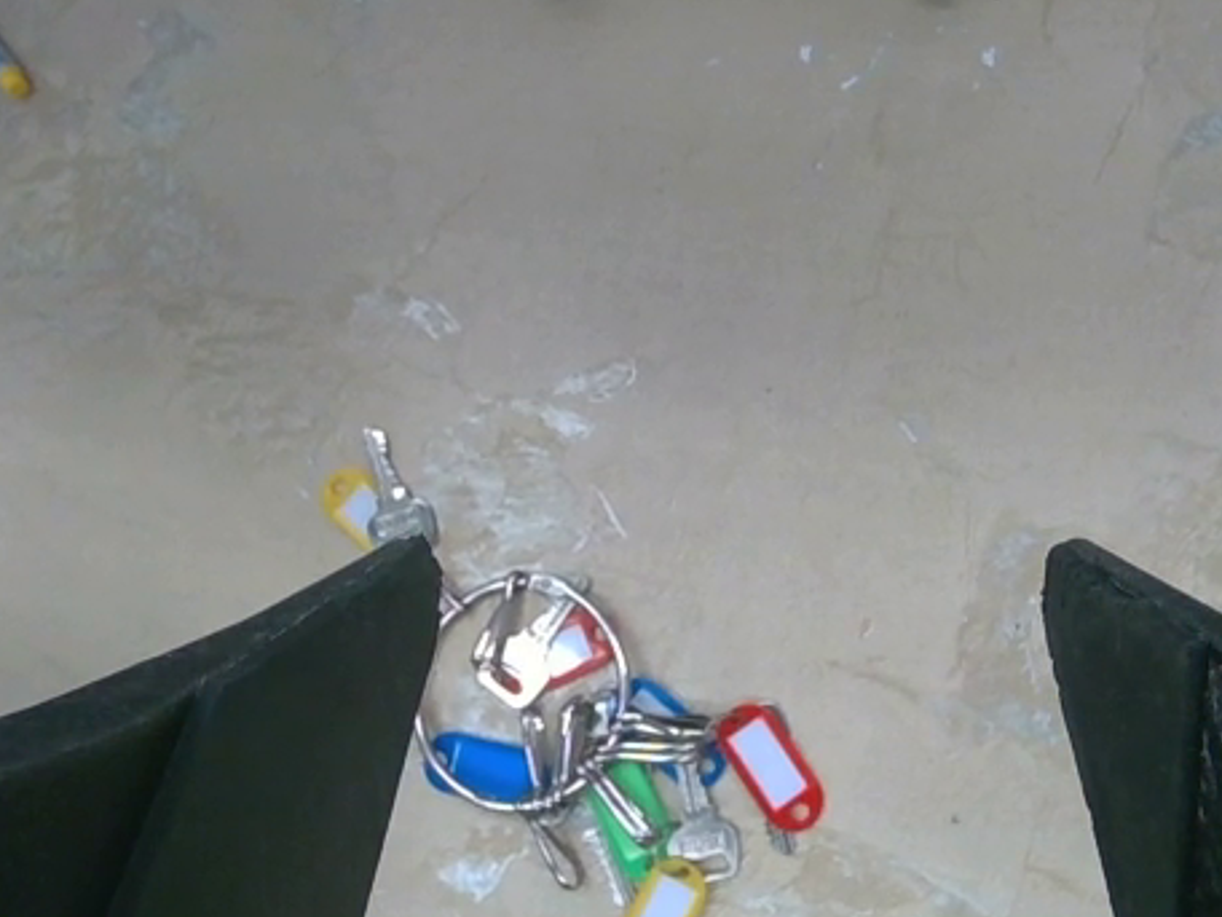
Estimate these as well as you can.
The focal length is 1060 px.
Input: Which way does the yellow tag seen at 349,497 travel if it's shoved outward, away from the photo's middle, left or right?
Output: Left.
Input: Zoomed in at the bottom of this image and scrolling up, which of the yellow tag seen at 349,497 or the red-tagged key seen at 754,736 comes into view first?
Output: The red-tagged key.
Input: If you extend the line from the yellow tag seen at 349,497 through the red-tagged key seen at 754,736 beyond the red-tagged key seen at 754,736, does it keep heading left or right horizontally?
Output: Right.
